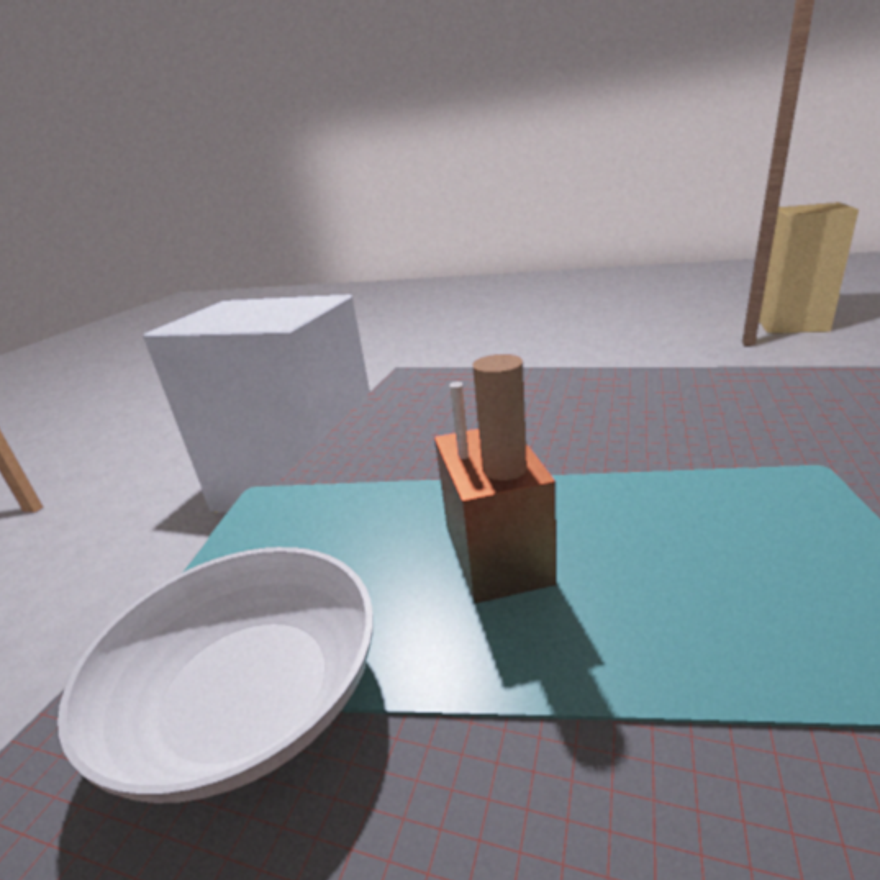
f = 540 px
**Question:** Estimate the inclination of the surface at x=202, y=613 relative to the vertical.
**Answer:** 50 degrees

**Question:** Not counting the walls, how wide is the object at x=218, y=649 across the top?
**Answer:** 0.14 meters

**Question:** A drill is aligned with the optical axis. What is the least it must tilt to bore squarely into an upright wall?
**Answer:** 27 degrees

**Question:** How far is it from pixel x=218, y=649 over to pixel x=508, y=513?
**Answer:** 0.18 meters

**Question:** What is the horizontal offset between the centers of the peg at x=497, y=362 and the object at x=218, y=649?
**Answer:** 0.16 meters

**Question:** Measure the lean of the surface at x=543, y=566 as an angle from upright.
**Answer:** 0 degrees

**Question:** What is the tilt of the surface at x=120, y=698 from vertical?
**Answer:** 50 degrees

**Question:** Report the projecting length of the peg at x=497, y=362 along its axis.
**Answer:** 0.06 meters

